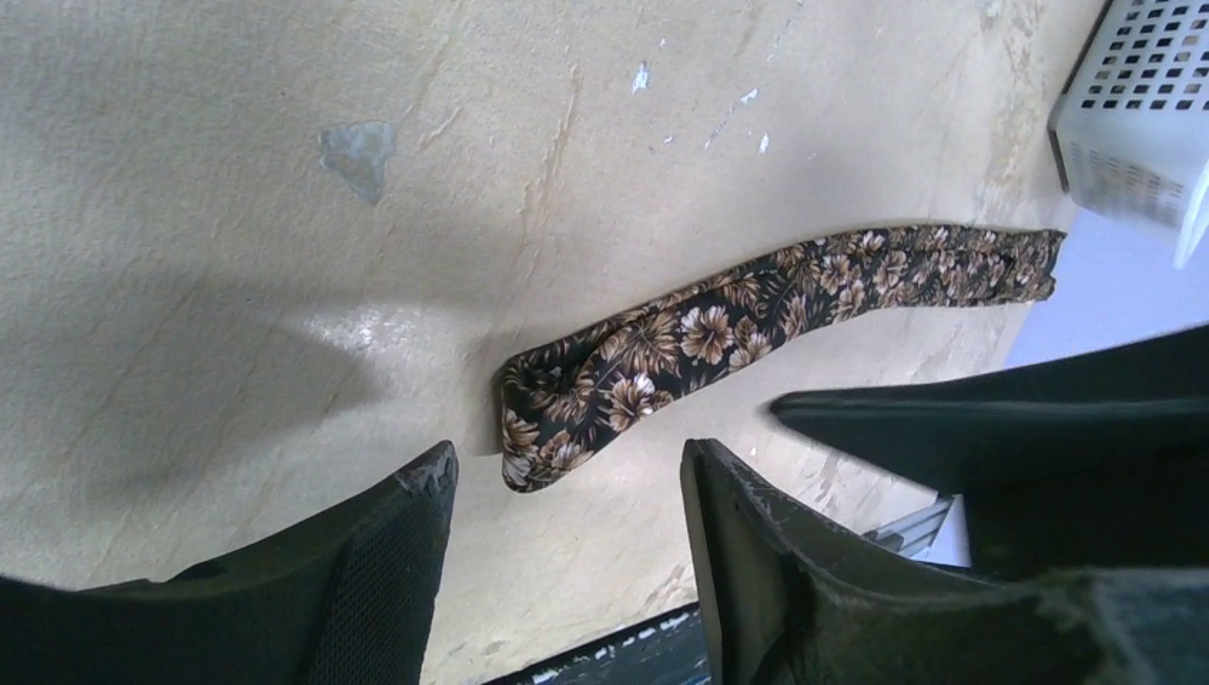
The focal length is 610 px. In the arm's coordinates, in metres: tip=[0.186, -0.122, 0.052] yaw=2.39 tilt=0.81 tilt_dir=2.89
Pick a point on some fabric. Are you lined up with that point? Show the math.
Fabric: pixel (598, 378)
Where the gripper would land if it went straight down: (478, 381)
Offset right in the picture ~ 0.036 m
Offset up in the picture ~ -0.008 m
Picture right, in the arm's axes = (cos(yaw), sin(yaw)) = (cos(2.39), sin(2.39)) = (-0.731, 0.683)
Picture up, in the arm's axes = (-sin(yaw), cos(yaw)) = (-0.683, -0.731)
Move = offset right * picture right + offset up * picture up = 0.036 * (-0.731, 0.683) + (-0.008) * (-0.683, -0.731) = (-0.021, 0.030) m
New position = tip + move = (0.186, -0.122) + (-0.021, 0.030) = (0.165, -0.092) m
Distance to move = sqrt((-0.021)**2 + 0.030**2) = 0.037 m
Lined up (within 0.02 m)? 0.037 >= 0.02, so no
